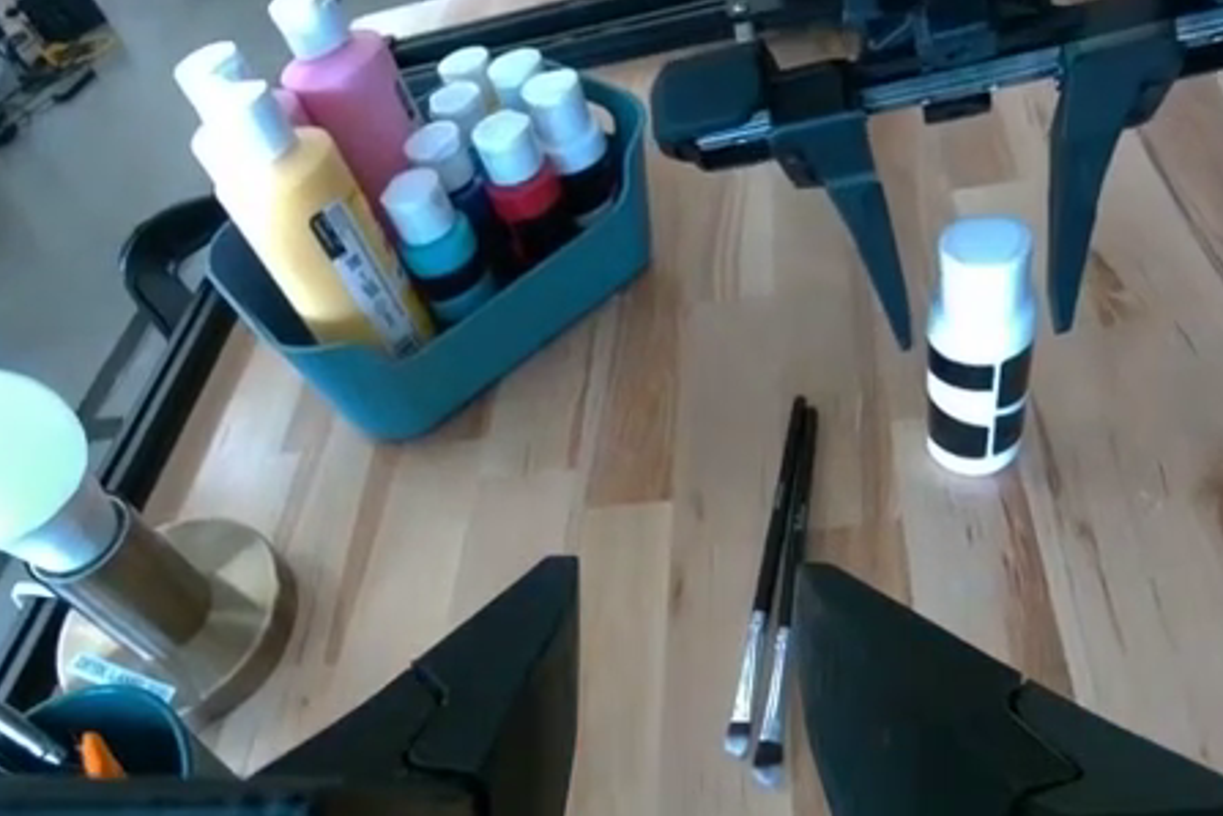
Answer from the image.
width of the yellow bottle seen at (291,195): 4.8cm
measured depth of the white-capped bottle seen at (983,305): 27.3cm
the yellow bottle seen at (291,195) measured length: 11.2cm
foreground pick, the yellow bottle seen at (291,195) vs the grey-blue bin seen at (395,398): the yellow bottle
